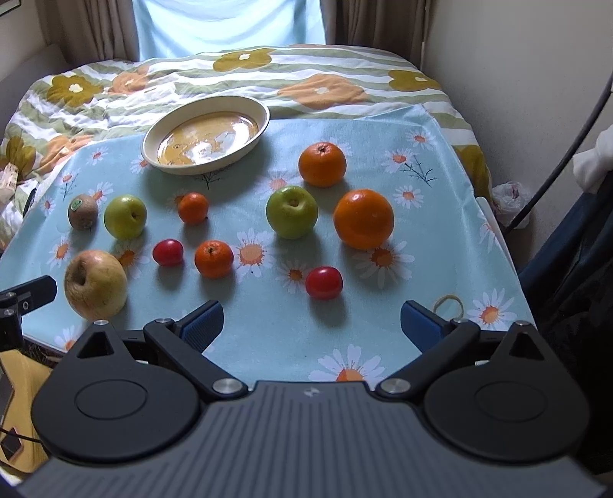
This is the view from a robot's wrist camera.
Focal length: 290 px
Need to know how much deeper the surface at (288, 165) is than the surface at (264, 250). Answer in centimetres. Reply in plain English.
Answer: 7.7 cm farther.
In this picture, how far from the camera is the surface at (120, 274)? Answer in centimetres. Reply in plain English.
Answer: I'd say 22.9 cm.
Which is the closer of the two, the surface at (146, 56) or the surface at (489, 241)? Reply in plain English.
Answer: The closer one is the surface at (489, 241).
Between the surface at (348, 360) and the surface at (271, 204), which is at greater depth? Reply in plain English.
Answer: the surface at (271, 204)
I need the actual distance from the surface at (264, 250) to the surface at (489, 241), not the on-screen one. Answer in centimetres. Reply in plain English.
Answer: roughly 24.1 cm
